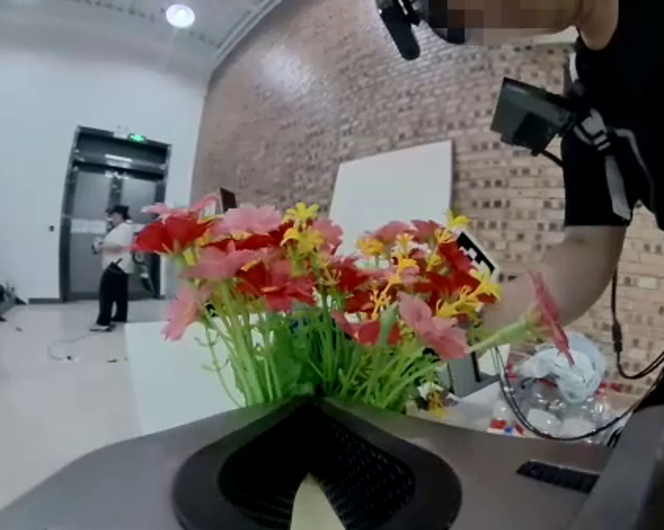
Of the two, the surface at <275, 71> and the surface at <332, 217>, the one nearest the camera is the surface at <332, 217>.
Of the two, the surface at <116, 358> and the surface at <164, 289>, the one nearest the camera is the surface at <116, 358>.
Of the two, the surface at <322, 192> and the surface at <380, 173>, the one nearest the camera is the surface at <380, 173>.
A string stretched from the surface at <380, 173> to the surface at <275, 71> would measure 8.1 feet.
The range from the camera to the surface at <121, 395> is 3.5 feet.
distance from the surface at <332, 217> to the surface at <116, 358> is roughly 7.3 feet
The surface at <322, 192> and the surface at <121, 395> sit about 7.3 feet from each other.
